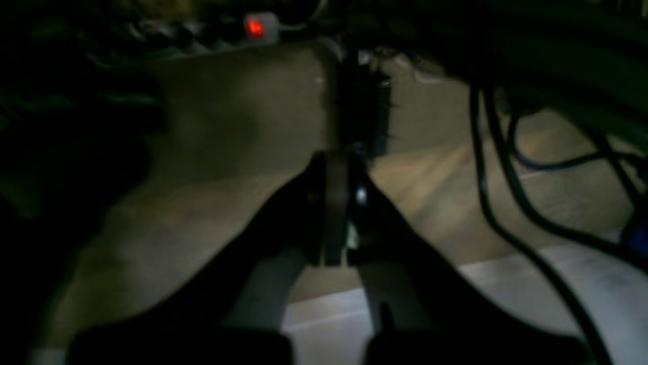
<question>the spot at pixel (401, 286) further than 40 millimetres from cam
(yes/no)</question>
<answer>Yes.</answer>
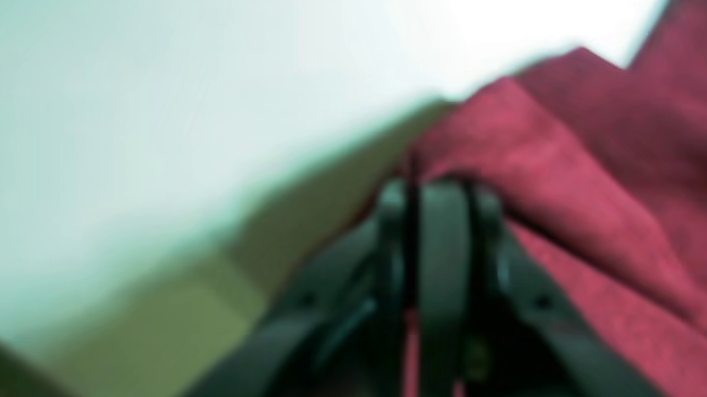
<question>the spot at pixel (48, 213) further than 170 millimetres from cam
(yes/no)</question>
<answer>No.</answer>
